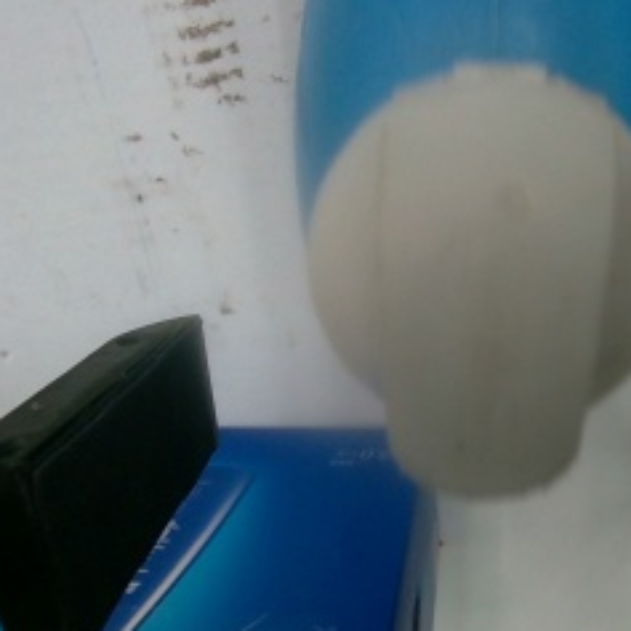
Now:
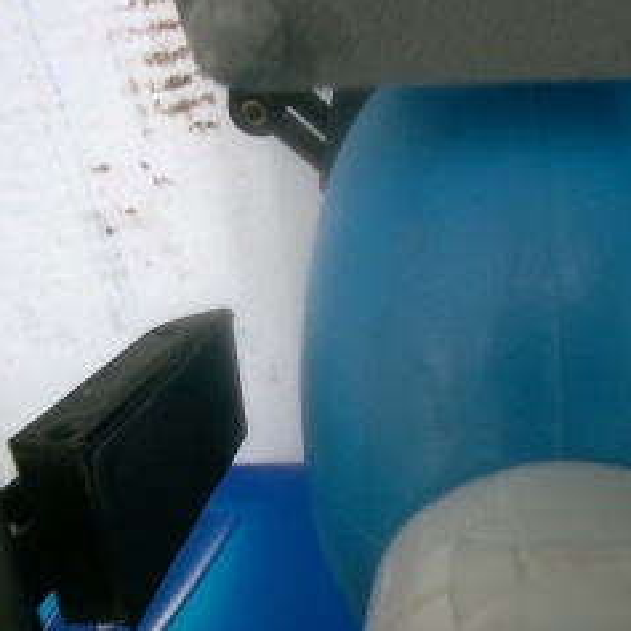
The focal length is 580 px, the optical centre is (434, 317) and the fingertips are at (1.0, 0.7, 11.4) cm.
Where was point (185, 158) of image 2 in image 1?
[213, 129]
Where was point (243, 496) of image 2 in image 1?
[255, 455]
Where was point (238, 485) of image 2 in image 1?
[248, 446]
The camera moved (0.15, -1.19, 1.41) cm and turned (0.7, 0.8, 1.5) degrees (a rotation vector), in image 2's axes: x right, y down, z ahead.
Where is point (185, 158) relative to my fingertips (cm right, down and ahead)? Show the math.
Match in image 1: (213, 129)
Lens distortion: small
With the camera's turn undone = (213, 129) rotated by (-0.7, -0.8, -1.5) degrees = (200, 142)
Shift in y = 142 − 158 = -16 px
Pixels from centre = 142 − 317 = -175 px
Depth = (focal length × move down − pixels from centre × move ahead) / shift = (580 × (-1.19) − (-175) × 1.41) / (-16) = (-690.2 − (-246.75)) / (-16) = -443.45 / (-16) = 27.7 cm
Right of the camera ≈ -12.0 cm
Down from the camera ≈ -7.7 cm
From the fingertips = (right, down, depth) − fingertips = (-12.0, -7.7, 27.7) − (1.0, 0.7, 11.4) = (-13.0, -8.4, 16.3) cm
Is that point where the fingertips would close? no
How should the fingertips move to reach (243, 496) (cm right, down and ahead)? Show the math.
Match in image 1: (255, 455)
Lens distortion: small
With the camera's turn undone = (255, 455) rotated by (-0.7, -0.8, -1.5) degrees = (249, 468)
Shift in y = 468 − 496 = -28 px
Pixels from centre = 468 − 317 = 151 px
Depth = (focal length × move down − pixels from centre × move ahead) / shift = (580 × (-1.19) − 151 × 1.41) / (-28) = (-690.2 − 212.91) / (-28) = -903.11 / (-28) = 32.3 cm
Right of the camera = (x − centre x) × depth / focal length = (243 − 434) × 32.3 / 580 = -10.6 cm
Down from the camera = (y − centre y) × depth / focal length = (496 − 317) × 32.3 / 580 = 10.0 cm
From the fingertips = (right, down, depth) − fingertips = (-10.6, 10.0, 32.3) − (1.0, 0.7, 11.4) = (-11.6, 9.3, 20.9) cm
Is that point where the fingertips would close? no
